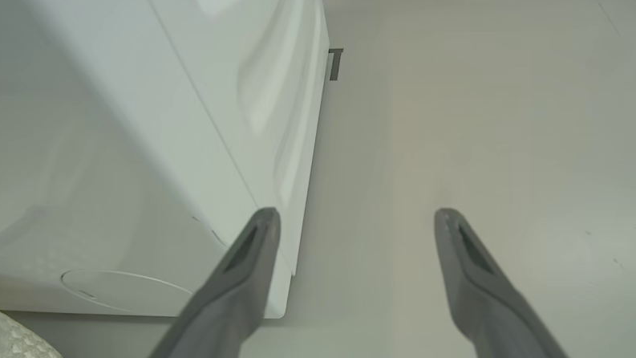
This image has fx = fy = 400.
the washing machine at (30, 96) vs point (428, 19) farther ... point (428, 19)
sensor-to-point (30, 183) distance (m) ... 0.198
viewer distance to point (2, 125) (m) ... 0.166
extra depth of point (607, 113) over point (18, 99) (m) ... 0.323
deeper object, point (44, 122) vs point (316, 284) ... point (316, 284)
